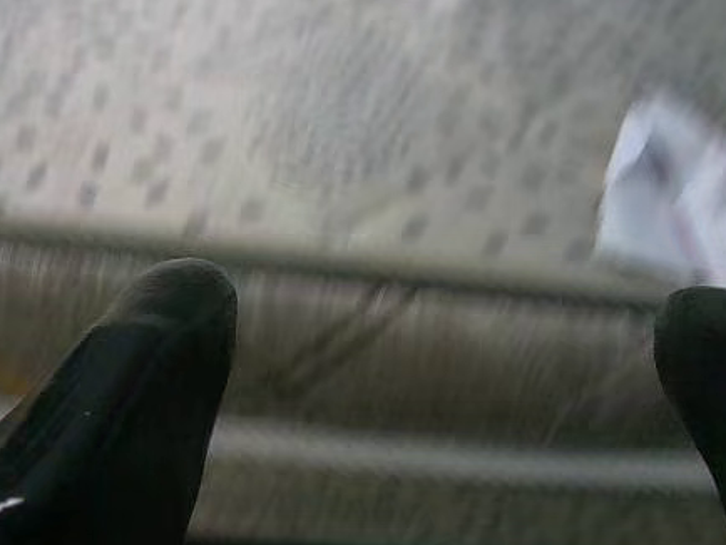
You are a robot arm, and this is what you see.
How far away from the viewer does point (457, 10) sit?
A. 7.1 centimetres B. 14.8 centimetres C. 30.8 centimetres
C
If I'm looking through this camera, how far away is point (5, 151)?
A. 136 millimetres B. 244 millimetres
B
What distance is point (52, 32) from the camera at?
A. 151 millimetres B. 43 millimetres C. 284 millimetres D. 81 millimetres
C
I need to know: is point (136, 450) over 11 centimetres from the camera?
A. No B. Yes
A
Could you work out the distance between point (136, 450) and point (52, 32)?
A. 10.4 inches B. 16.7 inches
A
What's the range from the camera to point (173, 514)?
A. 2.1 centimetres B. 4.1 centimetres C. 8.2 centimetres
C
